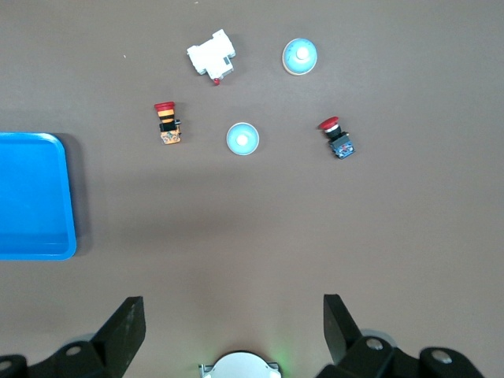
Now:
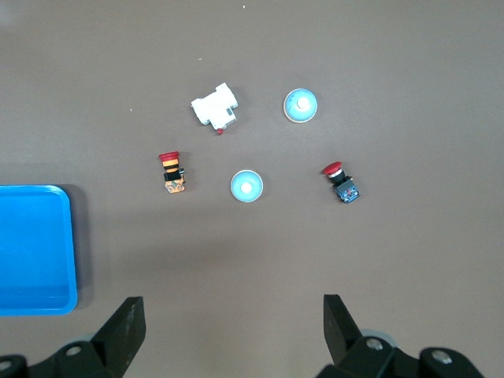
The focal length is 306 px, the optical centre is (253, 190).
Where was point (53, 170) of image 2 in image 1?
[46, 118]
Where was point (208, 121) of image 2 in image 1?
[204, 71]
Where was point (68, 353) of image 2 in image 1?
on the gripper
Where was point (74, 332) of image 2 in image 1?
[75, 277]
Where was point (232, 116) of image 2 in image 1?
[229, 66]
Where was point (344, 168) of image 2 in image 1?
[341, 124]
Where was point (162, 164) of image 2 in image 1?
[157, 114]
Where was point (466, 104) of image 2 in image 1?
[470, 60]
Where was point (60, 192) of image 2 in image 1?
[55, 141]
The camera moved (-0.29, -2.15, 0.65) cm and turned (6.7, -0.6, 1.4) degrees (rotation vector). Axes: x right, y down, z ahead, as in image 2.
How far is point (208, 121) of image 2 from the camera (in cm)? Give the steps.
In image 1: (204, 71)
Lens distortion: small
Corrected for the turn = (204, 71) rotated by (-6.7, 0.6, -1.4) degrees = (207, 112)
Shift in y = 112 - 121 = -9 px, too small to triangulate
Estimated depth ~ 57.8 cm
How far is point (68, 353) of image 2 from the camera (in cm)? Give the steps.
In image 1: it moves with the camera, so can't triangulate
Estimated depth ~ 10.1 cm
